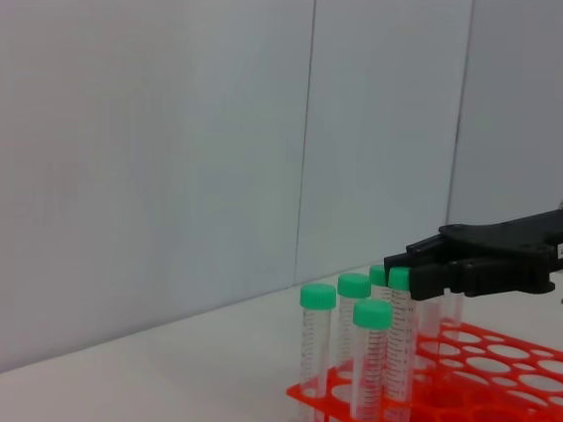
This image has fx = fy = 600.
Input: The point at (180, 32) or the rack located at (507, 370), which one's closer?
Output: the rack located at (507, 370)
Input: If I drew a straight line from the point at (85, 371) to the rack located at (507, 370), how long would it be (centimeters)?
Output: roughly 32.1 centimeters
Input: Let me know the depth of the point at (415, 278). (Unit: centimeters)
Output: roughly 37.3 centimeters
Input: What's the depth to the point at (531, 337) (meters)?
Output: roughly 0.638 meters
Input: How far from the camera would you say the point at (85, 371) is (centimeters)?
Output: roughly 48.6 centimeters
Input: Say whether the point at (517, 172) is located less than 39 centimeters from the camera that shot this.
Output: no
